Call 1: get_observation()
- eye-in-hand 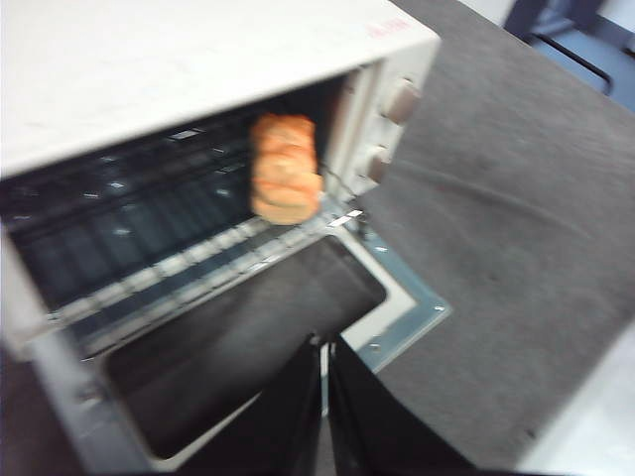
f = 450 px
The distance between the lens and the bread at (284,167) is 361 millimeters.
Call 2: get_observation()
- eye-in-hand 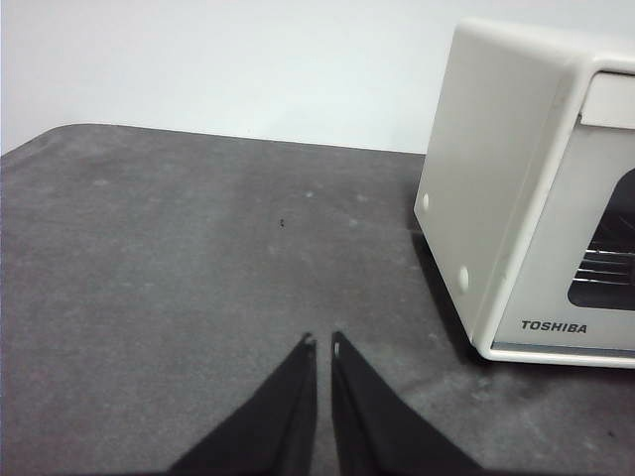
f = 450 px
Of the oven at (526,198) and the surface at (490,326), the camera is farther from the surface at (490,326).
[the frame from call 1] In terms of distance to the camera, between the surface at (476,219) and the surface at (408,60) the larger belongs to the surface at (476,219).
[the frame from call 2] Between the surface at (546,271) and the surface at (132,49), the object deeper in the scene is the surface at (132,49).
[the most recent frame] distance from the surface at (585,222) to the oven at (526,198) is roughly 34 millimeters
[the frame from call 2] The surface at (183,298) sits 337 millimeters from the camera.
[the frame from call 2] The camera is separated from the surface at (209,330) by 311 millimeters.
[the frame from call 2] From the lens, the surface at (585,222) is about 235 millimeters away.
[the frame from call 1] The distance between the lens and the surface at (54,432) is 320 millimeters.
